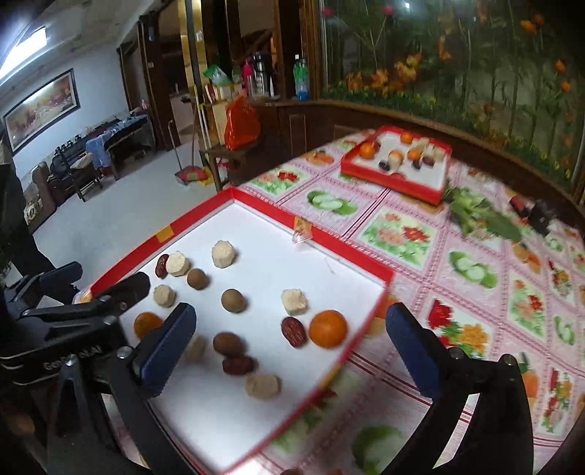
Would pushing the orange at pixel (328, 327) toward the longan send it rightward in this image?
no
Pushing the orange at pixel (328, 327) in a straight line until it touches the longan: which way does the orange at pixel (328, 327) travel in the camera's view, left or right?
left
